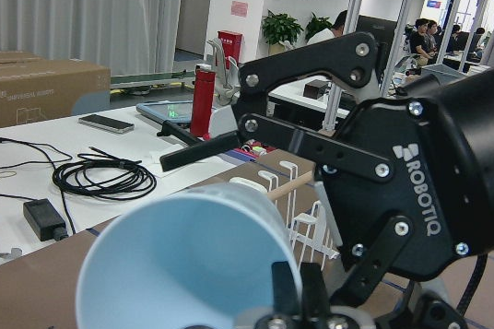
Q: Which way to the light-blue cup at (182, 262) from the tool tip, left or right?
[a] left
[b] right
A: [a]
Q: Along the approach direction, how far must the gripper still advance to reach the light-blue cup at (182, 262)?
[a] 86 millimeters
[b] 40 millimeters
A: [b]
